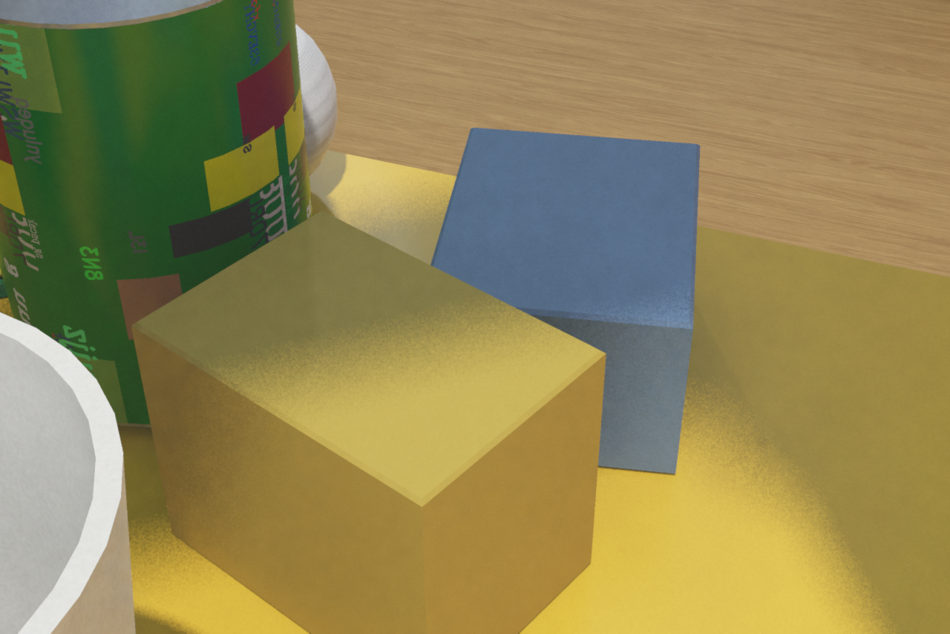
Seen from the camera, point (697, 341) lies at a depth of 13.9 inches.
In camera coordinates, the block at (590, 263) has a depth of 12.0 inches.
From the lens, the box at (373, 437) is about 9.4 inches away.
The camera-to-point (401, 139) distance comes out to 77.2 inches.
